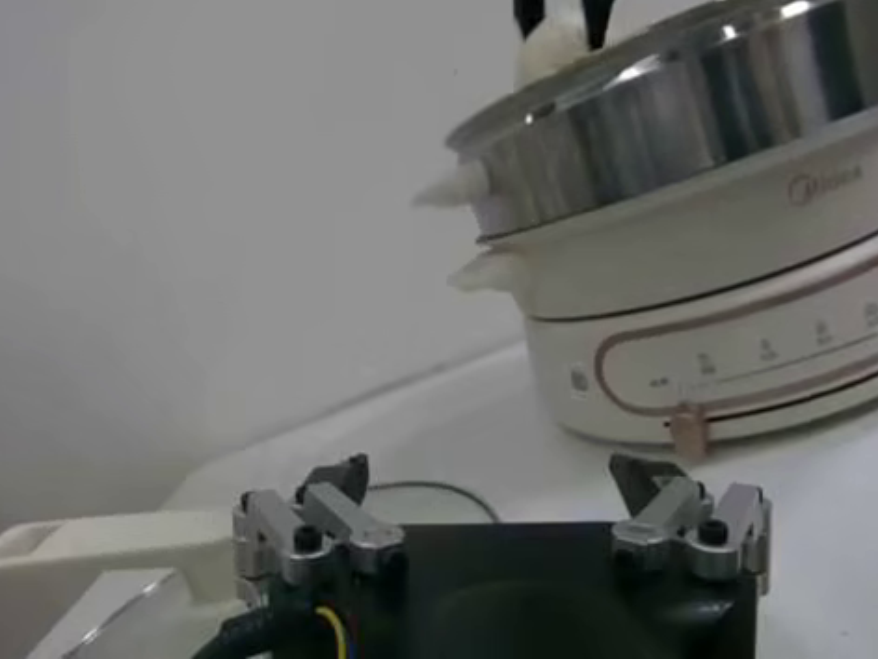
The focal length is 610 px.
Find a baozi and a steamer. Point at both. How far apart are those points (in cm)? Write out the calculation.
Baozi: at (549, 51), depth ≈ 38.9 cm
Steamer: at (705, 112), depth ≈ 28.2 cm
Difference across the image ≈ 9.5 cm
Depth difference = 38.9 - 28.2 = 10.7 cm
Total distance = √(difference across the image² + depth difference²) = √(9.5² + 10.7²) = 14.3 cm
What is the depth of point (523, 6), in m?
0.421
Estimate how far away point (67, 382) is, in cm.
72.4
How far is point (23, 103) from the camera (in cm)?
66.3
